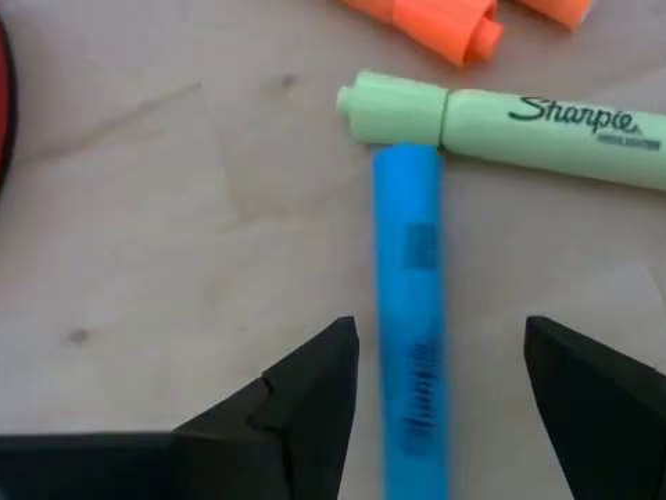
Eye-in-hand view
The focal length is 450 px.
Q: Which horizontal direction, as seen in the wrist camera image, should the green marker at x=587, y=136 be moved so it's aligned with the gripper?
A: Left.
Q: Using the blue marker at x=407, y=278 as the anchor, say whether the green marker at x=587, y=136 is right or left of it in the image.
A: Right.
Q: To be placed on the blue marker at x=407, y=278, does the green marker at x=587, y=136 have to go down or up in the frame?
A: Down.
